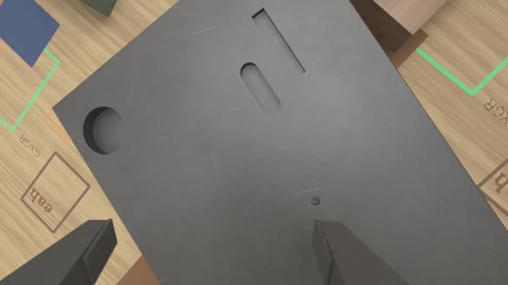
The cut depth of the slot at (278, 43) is 0.3 centimetres.
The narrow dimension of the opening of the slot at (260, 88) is 0.9 centimetres.
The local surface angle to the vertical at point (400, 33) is 0 deg.
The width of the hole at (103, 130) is 2.5 centimetres.
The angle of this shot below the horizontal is 81 deg.
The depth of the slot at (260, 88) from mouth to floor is 0.4 centimetres.
